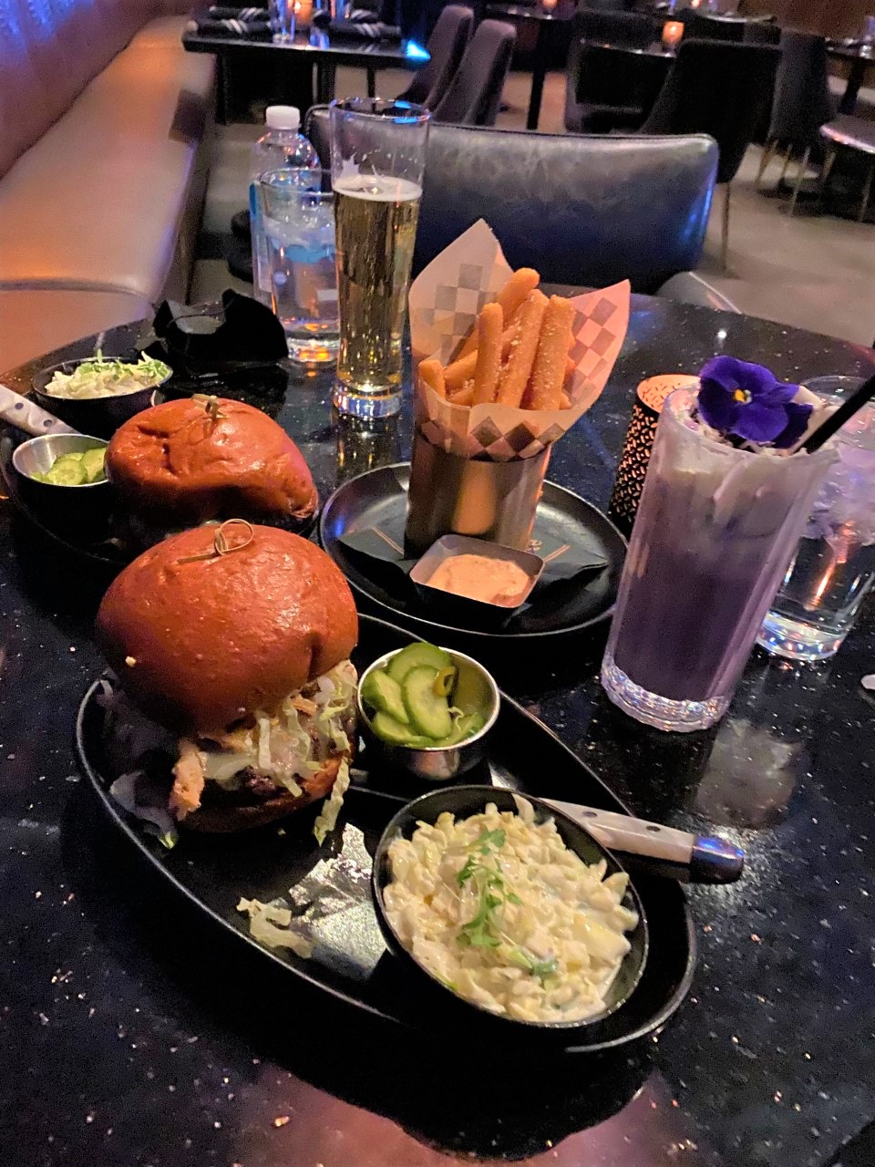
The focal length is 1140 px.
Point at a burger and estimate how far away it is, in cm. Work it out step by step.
Location: (231, 678)
Edge pixels: (229, 521), (231, 830)
Apparent size = √((231 − 229)² + (830 − 521)²) = 309 px
True size ≈ 13.2 cm
Depth = focal length × true size / apparent size = 1140 × 13.2 / 309 = 48.7 cm
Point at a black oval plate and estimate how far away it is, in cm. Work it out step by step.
Location: (346, 878)
Edge pixels: (104, 808), (692, 938)
Apparent size = √((692 − 104)² + (938 − 808)²) = 602 px
True size ≈ 25.4 cm
Depth = focal length × true size / apparent size = 1140 × 25.4 / 602 = 48.1 cm
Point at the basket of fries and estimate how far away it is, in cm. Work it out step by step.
Location: (496, 387)
Edge pixels: (463, 532), (526, 269)
Apparent size = √((526 − 463)² + (532 − 269)²) = 270 px
True size ≈ 15.7 cm
Depth = focal length × true size / apparent size = 1140 × 15.7 / 270 = 66.3 cm
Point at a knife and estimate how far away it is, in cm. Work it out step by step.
Location: (636, 841)
Edge pixels: (356, 774), (741, 862)
Apparent size = √((741 − 356)² + (862 − 774)²) = 395 px
True size ≈ 16.4 cm
Depth = focal length × true size / apparent size = 1140 × 16.4 / 395 = 47.3 cm
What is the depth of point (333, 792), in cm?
50.6
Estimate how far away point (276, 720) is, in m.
0.498
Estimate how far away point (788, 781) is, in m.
0.562
